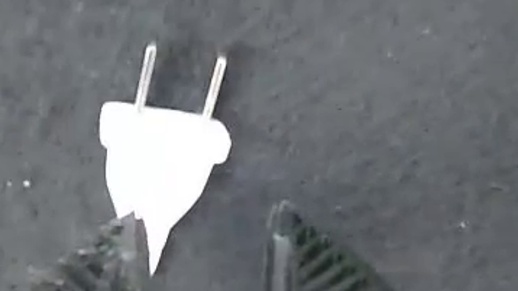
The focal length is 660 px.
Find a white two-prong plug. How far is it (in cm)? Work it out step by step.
Location: (164, 149)
Opposite edges: (101, 109), (207, 177)
Span in the image = √((207 − 101)² + (177 − 109)²) = 126 px
Real span ≈ 2.5 cm
Distance from the camera = focal length × real span ÷ span in the image = 660 × 2.5 ÷ 126 = 13.1 cm
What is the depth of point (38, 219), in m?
0.136
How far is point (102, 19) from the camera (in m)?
0.123
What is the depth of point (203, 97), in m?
0.128
